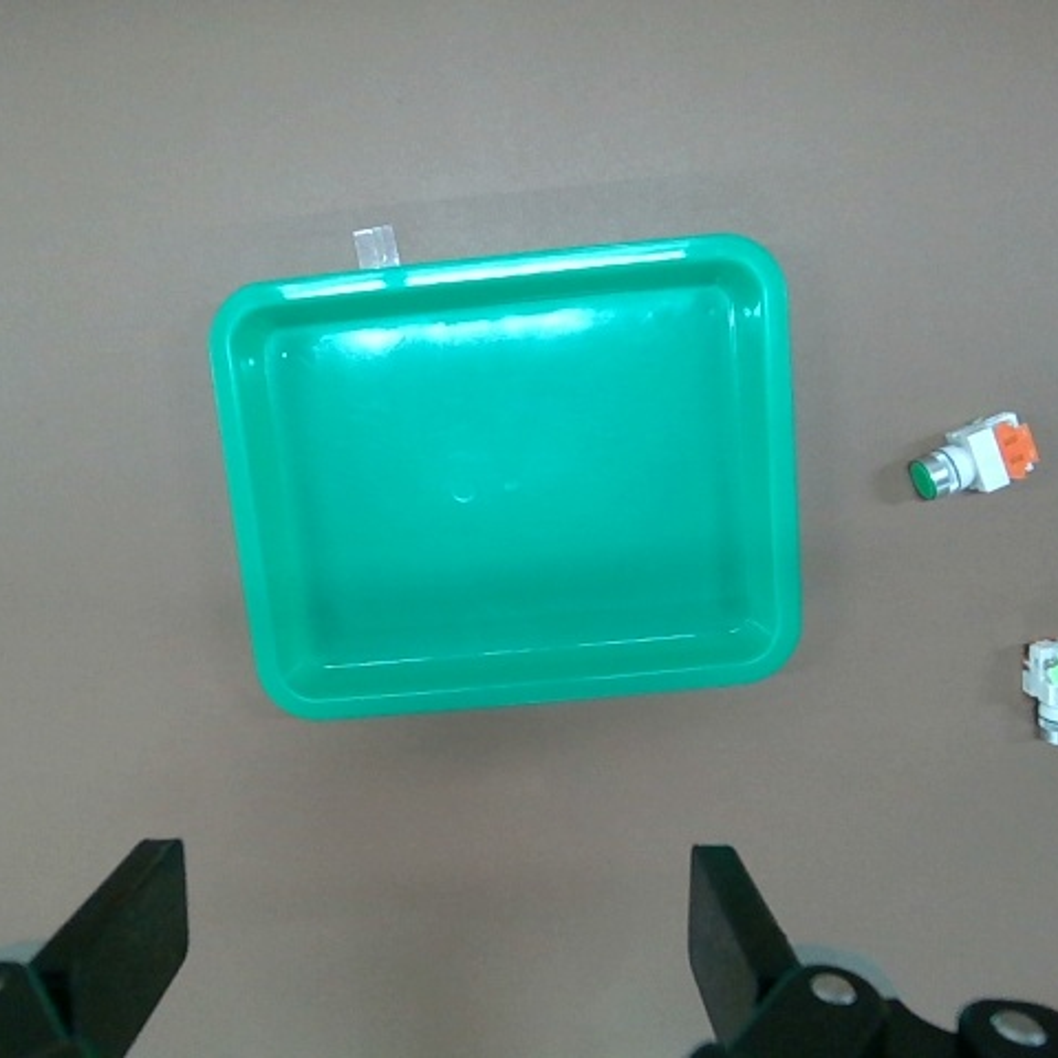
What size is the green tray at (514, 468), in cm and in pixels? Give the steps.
Physical size ≈ 32.8 cm
Opposite edges: (233, 508), (792, 453)
Size in pixels = √((792 − 233)² + (508 − 453)²) = 562 px
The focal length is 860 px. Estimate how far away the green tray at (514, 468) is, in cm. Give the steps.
Distance = focal length × physical size / size in pixels = 860 × 32.8 / 562 = 50.2 cm
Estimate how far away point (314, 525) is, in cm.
53.5
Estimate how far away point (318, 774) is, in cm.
56.9
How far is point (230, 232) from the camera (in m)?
0.504
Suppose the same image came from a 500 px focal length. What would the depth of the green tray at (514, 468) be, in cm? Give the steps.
Distance = focal length × physical size / size in pixels = 500 × 32.8 / 562 = 29.2 cm
